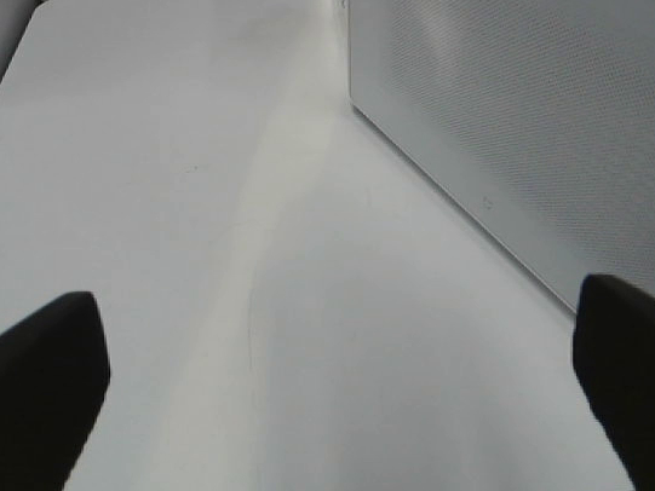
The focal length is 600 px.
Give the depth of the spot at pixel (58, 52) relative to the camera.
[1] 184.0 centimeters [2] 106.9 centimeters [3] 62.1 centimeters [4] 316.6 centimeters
[3] 62.1 centimeters
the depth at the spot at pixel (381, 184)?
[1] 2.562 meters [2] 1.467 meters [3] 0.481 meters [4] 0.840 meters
[3] 0.481 meters
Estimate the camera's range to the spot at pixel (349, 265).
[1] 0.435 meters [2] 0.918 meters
[1] 0.435 meters
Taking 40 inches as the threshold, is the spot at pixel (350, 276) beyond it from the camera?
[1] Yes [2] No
[2] No
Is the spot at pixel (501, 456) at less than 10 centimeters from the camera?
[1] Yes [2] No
[2] No
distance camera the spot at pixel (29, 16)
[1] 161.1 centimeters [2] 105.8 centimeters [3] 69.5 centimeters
[3] 69.5 centimeters
